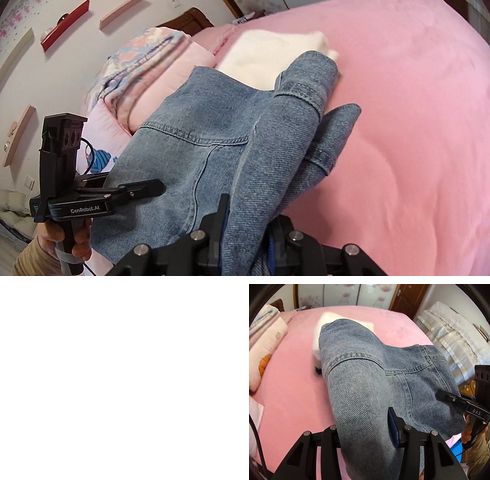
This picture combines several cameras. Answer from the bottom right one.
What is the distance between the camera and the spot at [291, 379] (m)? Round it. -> 0.38 m
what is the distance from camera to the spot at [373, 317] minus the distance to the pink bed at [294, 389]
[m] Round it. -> 0.46 m
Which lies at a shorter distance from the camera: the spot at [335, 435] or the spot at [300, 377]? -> The spot at [335, 435]
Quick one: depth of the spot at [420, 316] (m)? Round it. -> 1.24 m
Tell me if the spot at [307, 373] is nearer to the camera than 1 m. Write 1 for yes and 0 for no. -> 1
